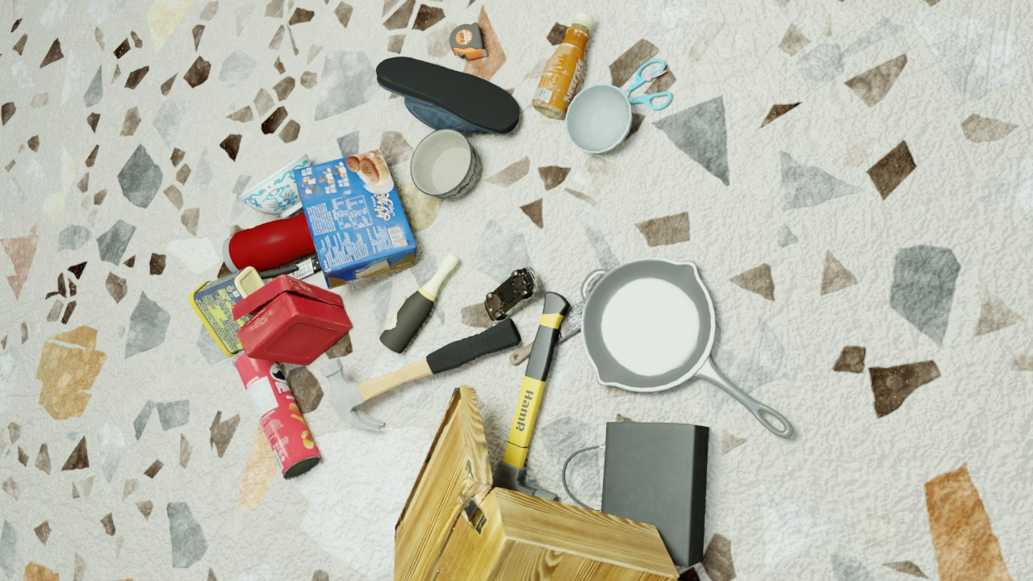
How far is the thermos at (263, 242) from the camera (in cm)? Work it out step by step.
Opposite edges: (224, 259), (311, 234)
Physical size across the line of sight ≈ 16.4 cm
Apparent size = √((311 - 224)² + (259 - 234)²) = 91 px
Focal length ≈ 740 px
Depth = focal length × physical size / apparent size = 740 × 16.4 / 91 = 133.4 cm
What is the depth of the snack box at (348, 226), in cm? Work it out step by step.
Opposite edges: (340, 158), (374, 276)
Physical size across the line of sight ≈ 20.5 cm
Apparent size = √((374 - 340)² + (276 - 158)²) = 123 px
Depth = focal length × physical size / apparent size = 740 × 20.5 / 123 = 123.3 cm
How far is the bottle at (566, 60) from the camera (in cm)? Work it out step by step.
Opposite edges: (589, 15), (545, 115)
Physical size across the line of sight ≈ 17.3 cm
Apparent size = √((589 - 545)² + (115 - 15)²) = 109 px
Depth = focal length × physical size / apparent size = 740 × 17.3 / 109 = 117.4 cm
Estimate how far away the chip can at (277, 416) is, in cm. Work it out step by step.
Opposite edges: (244, 354), (299, 475)
Physical size across the line of sight ≈ 23.0 cm
Apparent size = √((299 - 244)² + (475 - 354)²) = 133 px
Depth = focal length × physical size / apparent size = 740 × 23.0 / 133 = 128.0 cm
